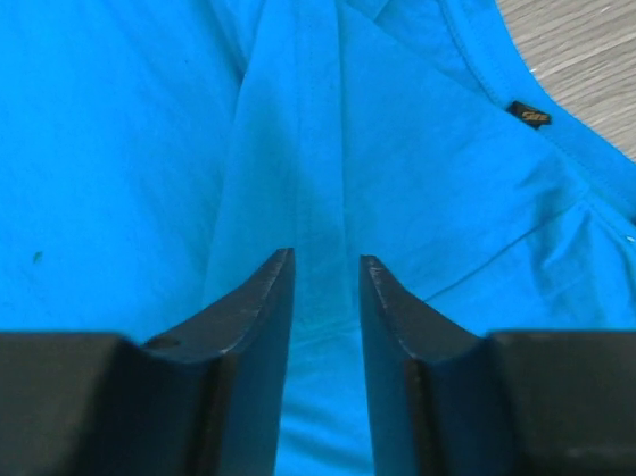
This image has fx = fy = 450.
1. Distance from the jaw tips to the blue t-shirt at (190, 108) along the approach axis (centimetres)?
8.3
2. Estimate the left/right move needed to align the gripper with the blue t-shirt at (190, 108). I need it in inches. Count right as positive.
-2.4
